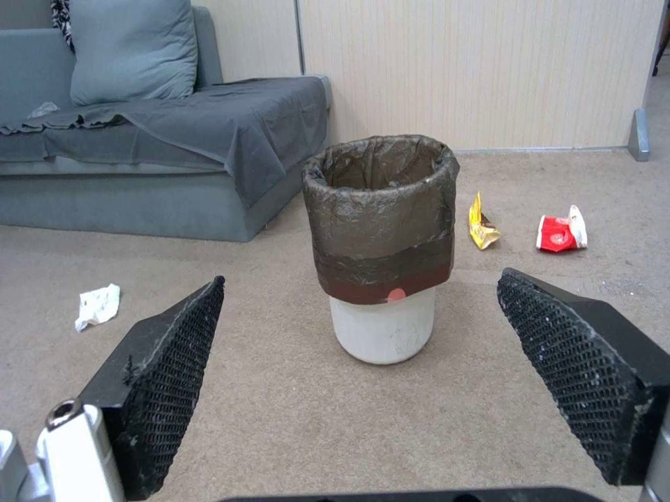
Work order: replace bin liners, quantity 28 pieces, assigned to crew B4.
Query: From the camera, how far is the surface at (x=385, y=120)? Reply in plain English.
Result: Looks like 1.50 m.
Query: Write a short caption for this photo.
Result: Gripper facing a lined bin amid litter
Query: From where this photo was taken, how far away is the surface at (x=74, y=254)? Reply in plain English.
Result: 1.10 m from the camera.
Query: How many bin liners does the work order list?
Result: The work order lists 28 pieces.
Query: Would you say the trash bin at pixel (x=383, y=243) lies more than 0.89 m from where the camera is?
Result: no
Query: Next, the distance between the surface at (x=618, y=69) and the trash bin at pixel (x=383, y=243). Reply in plain English.
Result: ~1.21 m
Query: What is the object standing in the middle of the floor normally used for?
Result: It is normally used for collecting rubbish.
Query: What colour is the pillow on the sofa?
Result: The pillow is a greyish blue.
